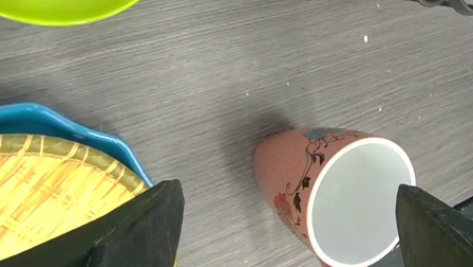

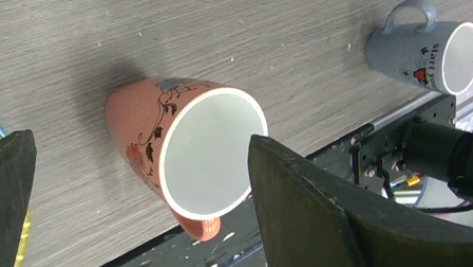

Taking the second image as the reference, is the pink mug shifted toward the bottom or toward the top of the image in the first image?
Toward the bottom.
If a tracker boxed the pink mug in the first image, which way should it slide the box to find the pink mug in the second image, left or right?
Left.
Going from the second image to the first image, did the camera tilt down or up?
Up.
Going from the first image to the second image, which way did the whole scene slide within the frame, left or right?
Left.
